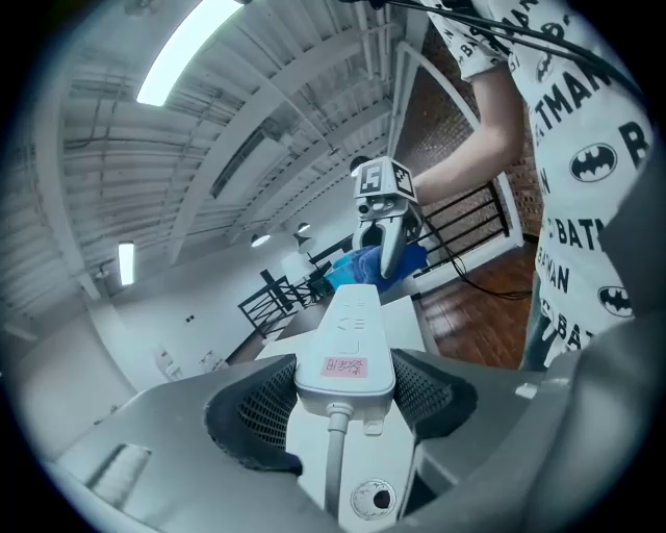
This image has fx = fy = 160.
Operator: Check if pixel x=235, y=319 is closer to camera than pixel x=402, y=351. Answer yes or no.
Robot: No.
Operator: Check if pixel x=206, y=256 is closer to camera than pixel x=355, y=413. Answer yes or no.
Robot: No.
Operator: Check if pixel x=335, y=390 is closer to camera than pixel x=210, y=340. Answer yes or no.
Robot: Yes.
